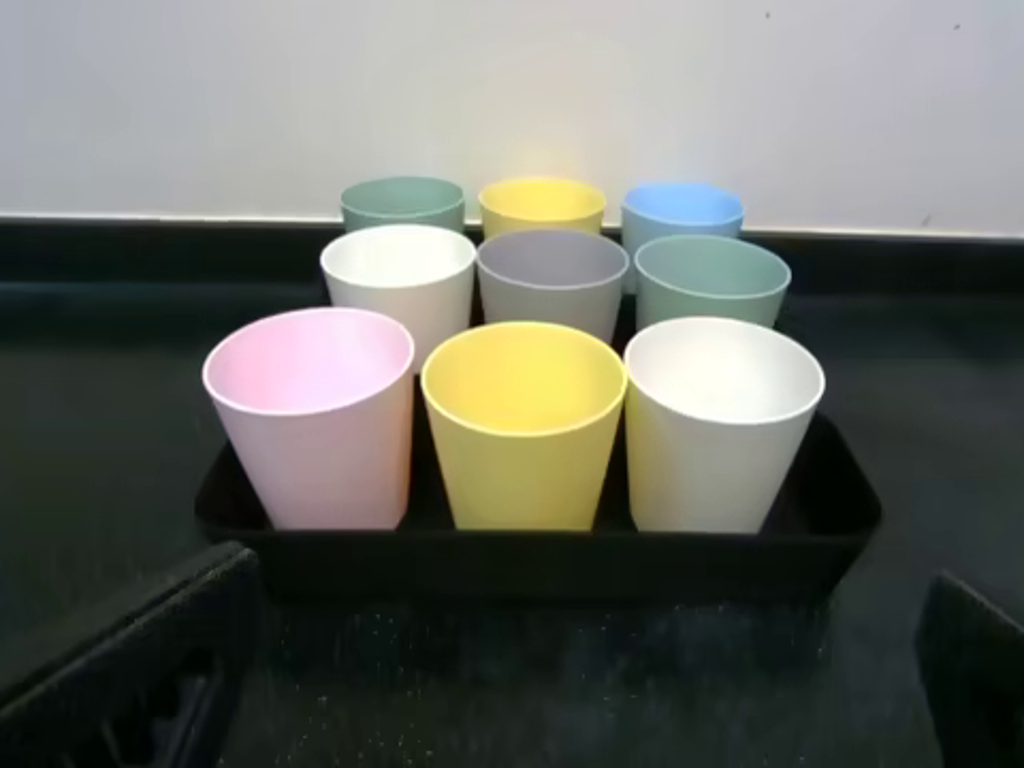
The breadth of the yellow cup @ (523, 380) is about 65 millimeters.
